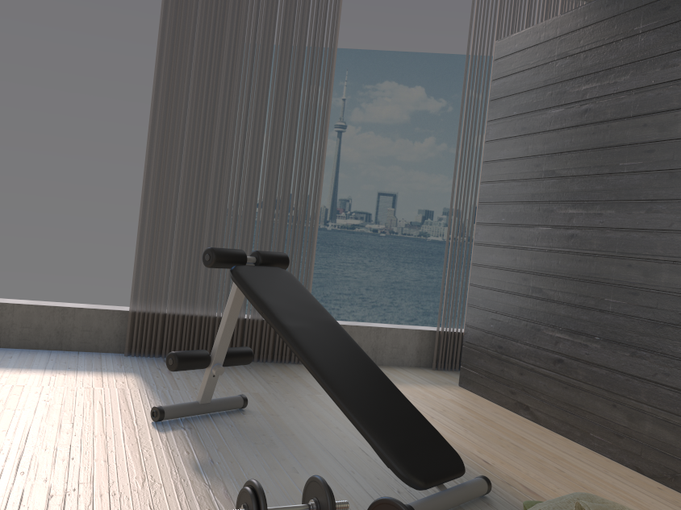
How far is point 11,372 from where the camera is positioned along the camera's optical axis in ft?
11.6

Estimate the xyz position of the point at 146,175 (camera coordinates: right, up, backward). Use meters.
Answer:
(-1.15, 0.47, -4.21)

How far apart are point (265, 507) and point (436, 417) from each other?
185 centimetres

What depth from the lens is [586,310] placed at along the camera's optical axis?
340 centimetres

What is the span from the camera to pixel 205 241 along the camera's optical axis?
4.34 metres

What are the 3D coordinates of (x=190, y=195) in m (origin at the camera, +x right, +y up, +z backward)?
(-0.91, 0.36, -4.31)

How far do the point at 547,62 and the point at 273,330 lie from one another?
226cm

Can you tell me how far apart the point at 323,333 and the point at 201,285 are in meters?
1.80

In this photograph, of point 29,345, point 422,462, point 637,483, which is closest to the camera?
point 422,462

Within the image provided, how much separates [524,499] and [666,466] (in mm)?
739

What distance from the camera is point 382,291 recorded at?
111 ft

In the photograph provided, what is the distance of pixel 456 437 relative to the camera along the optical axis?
326 cm

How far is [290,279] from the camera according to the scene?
2995 mm

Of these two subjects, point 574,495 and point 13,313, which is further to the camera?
point 13,313

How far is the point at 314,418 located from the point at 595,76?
2124 mm

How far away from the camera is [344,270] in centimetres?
3427

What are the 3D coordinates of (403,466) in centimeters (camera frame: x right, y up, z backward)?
(20, -66, -227)

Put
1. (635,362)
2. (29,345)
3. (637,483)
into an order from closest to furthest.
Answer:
(637,483)
(635,362)
(29,345)

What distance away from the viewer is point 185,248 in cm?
434

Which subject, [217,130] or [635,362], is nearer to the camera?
[635,362]

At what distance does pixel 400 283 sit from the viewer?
33.8 meters

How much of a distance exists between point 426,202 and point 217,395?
3049cm

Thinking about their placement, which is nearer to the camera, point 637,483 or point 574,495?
point 574,495
